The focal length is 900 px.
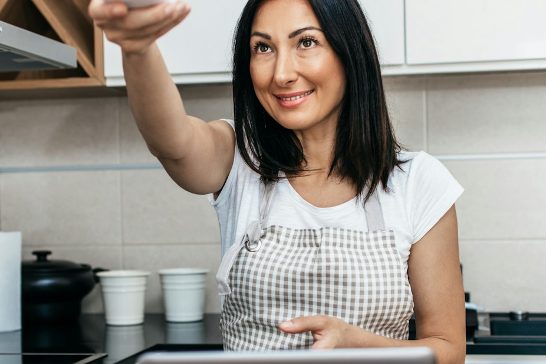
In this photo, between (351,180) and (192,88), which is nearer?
(351,180)

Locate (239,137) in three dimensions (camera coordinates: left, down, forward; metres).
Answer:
(0.06, -0.08, 1.53)

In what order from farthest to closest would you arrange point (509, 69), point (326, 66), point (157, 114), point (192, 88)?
point (192, 88) > point (509, 69) > point (326, 66) > point (157, 114)

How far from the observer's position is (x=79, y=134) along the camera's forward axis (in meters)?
2.77

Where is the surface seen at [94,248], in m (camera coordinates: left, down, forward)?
(0.55, 0.20, 2.77)

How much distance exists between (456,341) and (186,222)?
4.62 feet

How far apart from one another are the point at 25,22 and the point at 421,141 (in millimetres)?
1215

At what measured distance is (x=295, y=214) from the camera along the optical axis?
5.01 ft

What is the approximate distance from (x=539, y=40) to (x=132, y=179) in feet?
4.10

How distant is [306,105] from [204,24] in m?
0.97

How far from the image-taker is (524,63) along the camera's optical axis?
7.25 ft

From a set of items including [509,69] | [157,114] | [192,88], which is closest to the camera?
[157,114]

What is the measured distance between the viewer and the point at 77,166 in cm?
277

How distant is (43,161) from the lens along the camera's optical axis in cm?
280

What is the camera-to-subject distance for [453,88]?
2.55m

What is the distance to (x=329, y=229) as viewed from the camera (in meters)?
1.49

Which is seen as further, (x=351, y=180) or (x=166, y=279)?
(x=166, y=279)

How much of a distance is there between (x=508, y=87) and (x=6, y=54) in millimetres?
1372

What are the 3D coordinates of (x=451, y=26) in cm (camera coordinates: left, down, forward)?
(-44, -38, 222)

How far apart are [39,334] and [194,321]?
447 millimetres

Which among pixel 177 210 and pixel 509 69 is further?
pixel 177 210

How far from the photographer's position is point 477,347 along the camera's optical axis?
2021mm

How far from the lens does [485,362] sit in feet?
6.71
